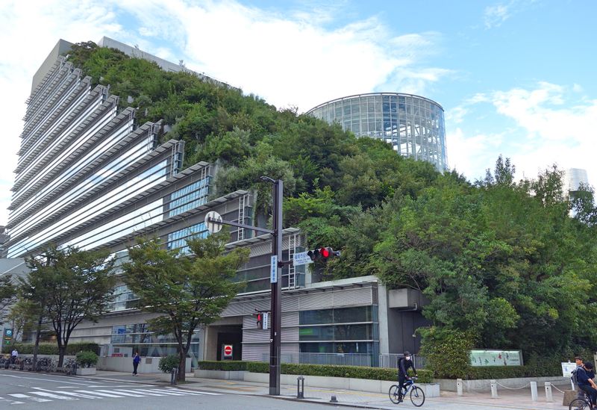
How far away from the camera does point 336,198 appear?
134 ft

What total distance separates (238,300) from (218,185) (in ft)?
33.5

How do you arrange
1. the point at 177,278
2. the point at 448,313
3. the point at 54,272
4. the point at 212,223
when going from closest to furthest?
the point at 212,223 → the point at 448,313 → the point at 177,278 → the point at 54,272

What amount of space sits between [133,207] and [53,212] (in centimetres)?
2940

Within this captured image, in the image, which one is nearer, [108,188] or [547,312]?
[547,312]

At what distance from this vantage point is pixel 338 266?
3044cm

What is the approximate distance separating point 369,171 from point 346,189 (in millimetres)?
3004

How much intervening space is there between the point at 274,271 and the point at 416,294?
30.9ft

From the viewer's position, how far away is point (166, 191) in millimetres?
47875

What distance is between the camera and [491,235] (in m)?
24.4

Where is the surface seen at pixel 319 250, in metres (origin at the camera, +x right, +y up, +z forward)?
(0.74, -1.64, 17.33)

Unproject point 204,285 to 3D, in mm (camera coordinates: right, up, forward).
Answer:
(-5513, -4707, 28141)

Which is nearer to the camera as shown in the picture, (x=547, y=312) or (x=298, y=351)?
(x=547, y=312)

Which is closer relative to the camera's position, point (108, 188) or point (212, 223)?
point (212, 223)

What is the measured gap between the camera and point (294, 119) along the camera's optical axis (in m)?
66.4

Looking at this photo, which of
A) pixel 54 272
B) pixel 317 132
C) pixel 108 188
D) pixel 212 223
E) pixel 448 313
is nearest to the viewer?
pixel 212 223

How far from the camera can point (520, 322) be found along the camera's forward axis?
84.6 feet

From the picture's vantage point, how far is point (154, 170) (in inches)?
2005

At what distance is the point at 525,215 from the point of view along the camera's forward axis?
2847 centimetres

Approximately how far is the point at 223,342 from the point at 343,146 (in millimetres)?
21697

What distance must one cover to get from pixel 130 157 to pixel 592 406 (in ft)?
172

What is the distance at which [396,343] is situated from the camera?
26.7 meters

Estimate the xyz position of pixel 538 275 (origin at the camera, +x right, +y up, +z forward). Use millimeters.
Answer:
(13365, -3949, 26844)
